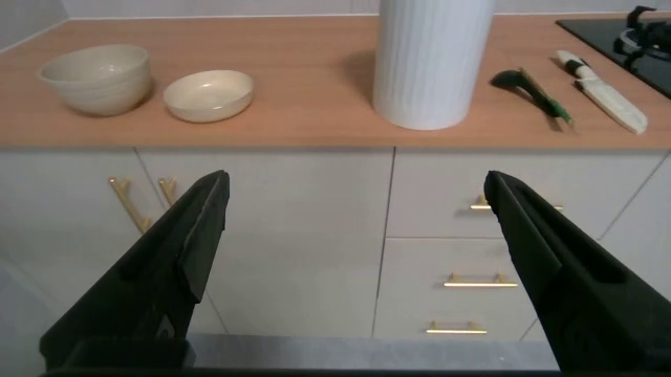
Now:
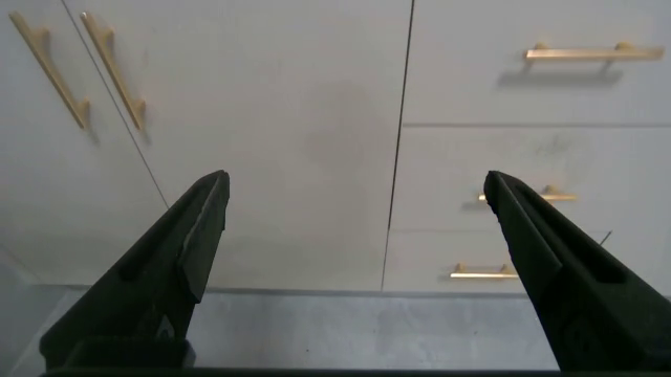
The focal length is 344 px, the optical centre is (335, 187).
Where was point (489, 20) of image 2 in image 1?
[443, 186]
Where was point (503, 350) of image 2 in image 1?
out of view
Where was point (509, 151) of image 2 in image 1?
[466, 255]
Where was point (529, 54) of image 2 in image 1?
[472, 209]
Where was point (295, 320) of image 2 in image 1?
[301, 357]
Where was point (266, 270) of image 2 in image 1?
[279, 321]
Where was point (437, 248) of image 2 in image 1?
[416, 311]
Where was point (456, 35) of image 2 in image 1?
[420, 193]
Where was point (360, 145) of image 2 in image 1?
[353, 249]
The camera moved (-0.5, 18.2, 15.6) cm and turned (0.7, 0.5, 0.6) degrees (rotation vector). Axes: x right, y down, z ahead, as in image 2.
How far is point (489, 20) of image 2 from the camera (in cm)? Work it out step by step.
Same point in image 1: (443, 186)
Lens distortion: small
With the camera's turn undone = (443, 186) rotated by (-0.7, -0.5, -0.6) degrees = (440, 189)
Disparity in y = 189 − 20 = 169 px
Pixels from centre = 189 − 187 = 2 px
Depth = (focal length × move down − pixels from centre × move ahead) / disparity = (344 × 18.2 − 2 × 15.6) / 169 = (6260.8 − 31.2) / 169 = 6229.6 / 169 = 36.9 cm
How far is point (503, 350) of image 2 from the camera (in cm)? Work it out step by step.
Same point in image 1: out of view, so can't triangulate
Depth ≈ 73.4 cm
